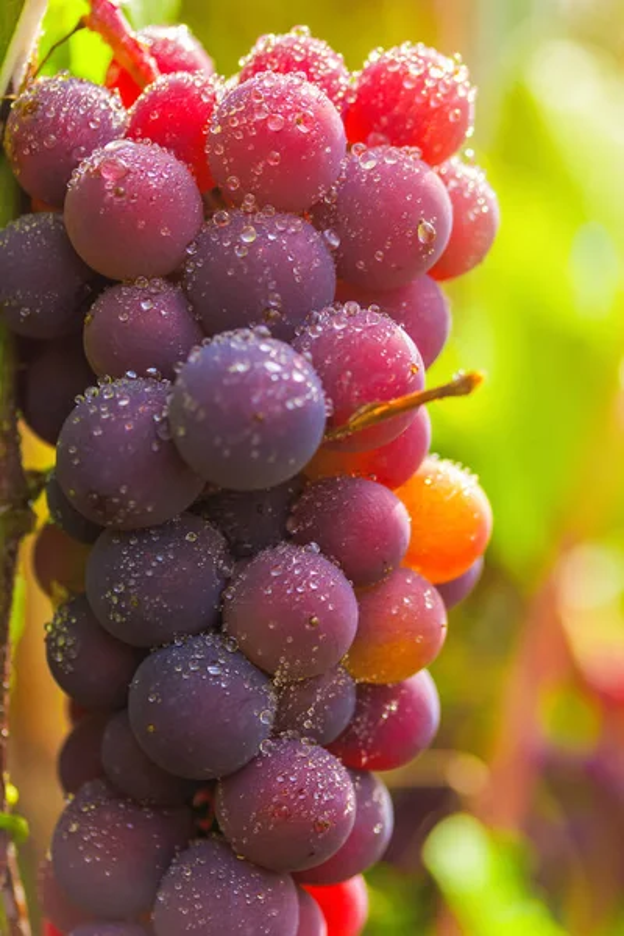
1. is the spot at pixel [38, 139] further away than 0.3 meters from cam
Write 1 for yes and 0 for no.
0
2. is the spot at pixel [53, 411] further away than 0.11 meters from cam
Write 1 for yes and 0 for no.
1
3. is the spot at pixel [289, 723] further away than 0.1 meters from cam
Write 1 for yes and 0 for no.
1
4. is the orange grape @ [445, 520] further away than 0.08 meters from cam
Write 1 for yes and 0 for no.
1
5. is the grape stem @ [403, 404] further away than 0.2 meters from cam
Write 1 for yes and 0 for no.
0
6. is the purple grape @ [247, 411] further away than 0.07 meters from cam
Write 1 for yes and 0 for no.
1
